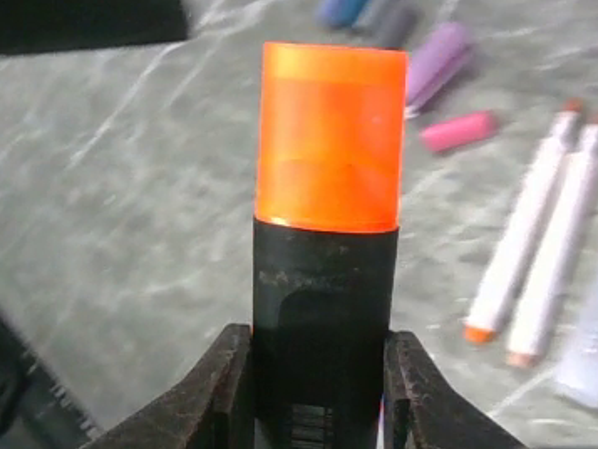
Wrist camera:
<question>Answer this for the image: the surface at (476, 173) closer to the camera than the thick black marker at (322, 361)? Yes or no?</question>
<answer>no</answer>
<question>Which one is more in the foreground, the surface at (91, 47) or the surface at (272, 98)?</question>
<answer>the surface at (272, 98)</answer>
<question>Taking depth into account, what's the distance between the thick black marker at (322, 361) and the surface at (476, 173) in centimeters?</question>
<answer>21.5 cm</answer>
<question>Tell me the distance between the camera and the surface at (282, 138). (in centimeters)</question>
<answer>13.0 cm</answer>
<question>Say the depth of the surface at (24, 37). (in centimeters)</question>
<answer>23.5 cm</answer>
